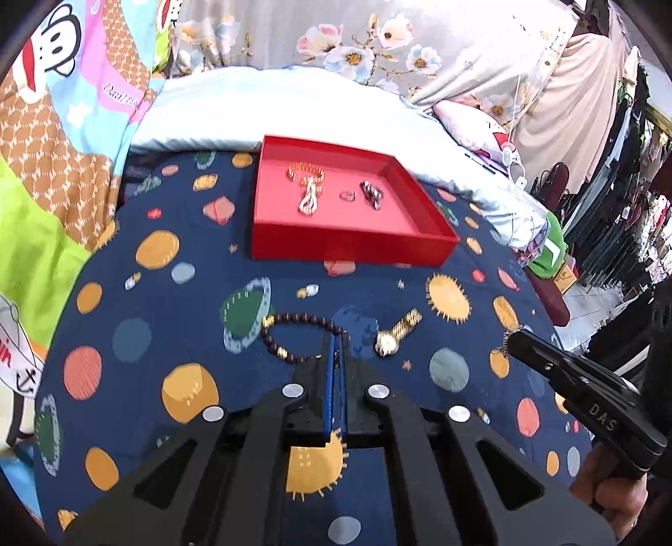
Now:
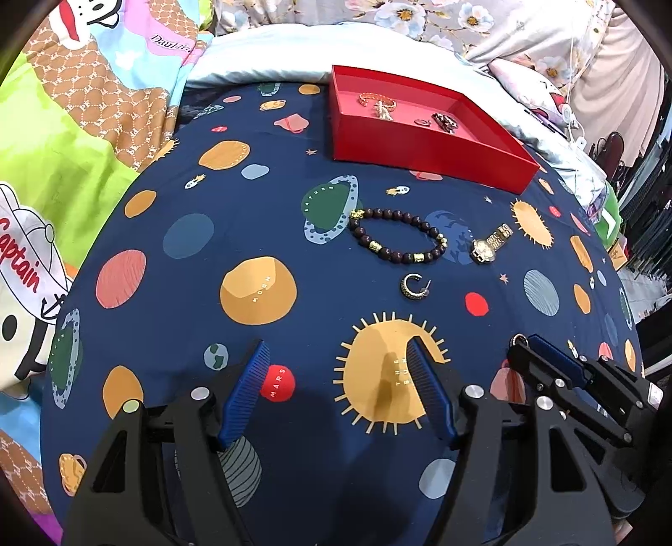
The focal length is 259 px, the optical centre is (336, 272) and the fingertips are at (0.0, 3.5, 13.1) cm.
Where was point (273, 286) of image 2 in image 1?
[201, 391]
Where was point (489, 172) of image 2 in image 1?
[405, 252]
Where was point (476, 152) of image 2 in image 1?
[388, 240]
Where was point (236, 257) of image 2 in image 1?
[170, 363]
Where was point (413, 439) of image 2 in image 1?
[318, 504]
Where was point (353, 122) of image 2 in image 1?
[265, 228]
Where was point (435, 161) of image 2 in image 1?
[347, 254]
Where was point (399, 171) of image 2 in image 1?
[313, 264]
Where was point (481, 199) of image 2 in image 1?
[393, 285]
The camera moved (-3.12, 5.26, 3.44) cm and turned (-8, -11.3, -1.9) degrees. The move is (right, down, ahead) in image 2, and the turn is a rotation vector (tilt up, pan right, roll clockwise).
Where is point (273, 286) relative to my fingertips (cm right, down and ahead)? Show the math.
Match in image 1: (201, 391)
Lens distortion: too large to triangulate
Estimated depth ≈ 15.1 cm
Right of the camera = (x − centre x) × depth / focal length = (273 − 336) × 15.1 / 259 = -3.7 cm
Down from the camera = (y − centre y) × depth / focal length = (286 − 272) × 15.1 / 259 = 0.8 cm
From the fingertips = (right, down, depth) − fingertips = (-3.7, 0.8, 15.1) − (0.0, 3.5, 13.1) = (-3.7, -2.7, 2.0) cm
Would the fingertips close on that exact spot? no
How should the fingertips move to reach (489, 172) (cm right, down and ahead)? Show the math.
Match in image 1: (405, 252)
Lens distortion: too large to triangulate
Estimated depth ≈ 23.0 cm
Right of the camera ≈ 16.6 cm
Down from the camera ≈ -10.9 cm
From the fingertips = (right, down, depth) − fingertips = (16.6, -10.9, 23.0) − (0.0, 3.5, 13.1) = (16.6, -14.4, 9.9) cm
Would the fingertips close on that exact spot? no
